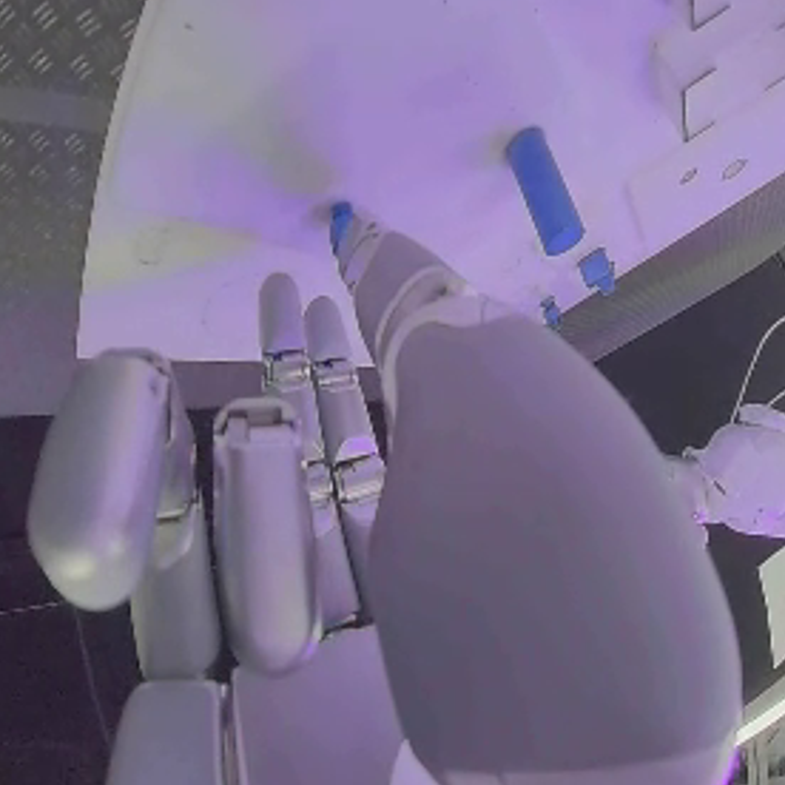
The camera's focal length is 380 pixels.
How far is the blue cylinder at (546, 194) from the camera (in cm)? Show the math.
Real size: about 4.0 cm
Opposite edges: (521, 133), (568, 249)
Size in pixels = sqrt((568 - 521)^2 + (249 - 133)^2) = 125 px
Distance from the camera = focal length * real size / size in pixels = 380 * 4.0 / 125 = 12.2 cm
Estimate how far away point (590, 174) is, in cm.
18.5
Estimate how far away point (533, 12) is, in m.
0.094
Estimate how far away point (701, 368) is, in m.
0.669
